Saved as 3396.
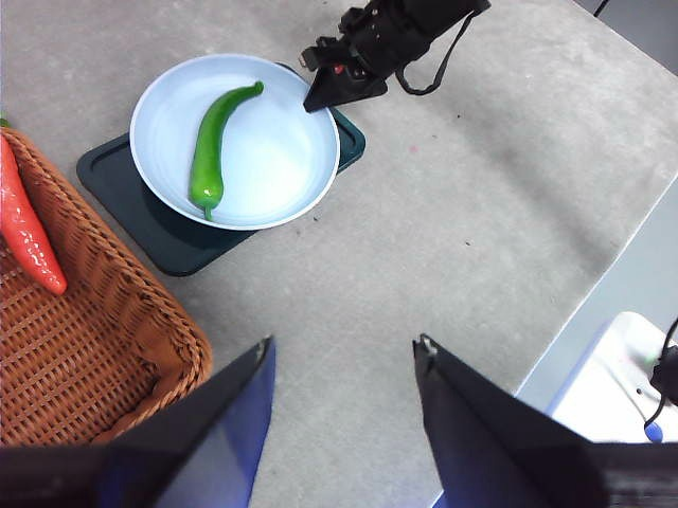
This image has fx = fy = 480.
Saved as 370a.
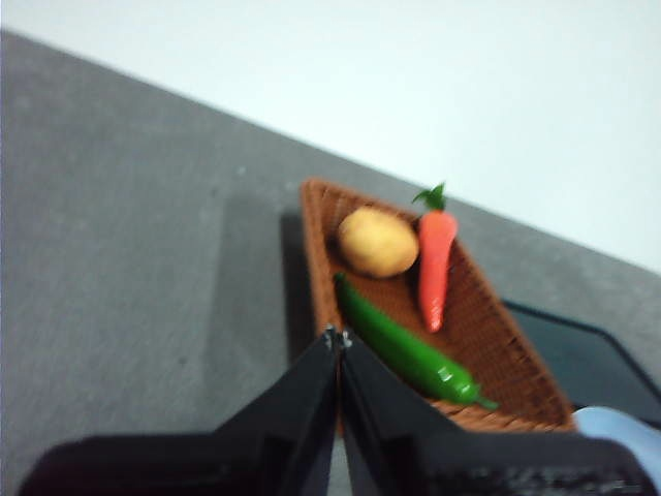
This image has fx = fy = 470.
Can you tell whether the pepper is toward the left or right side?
right

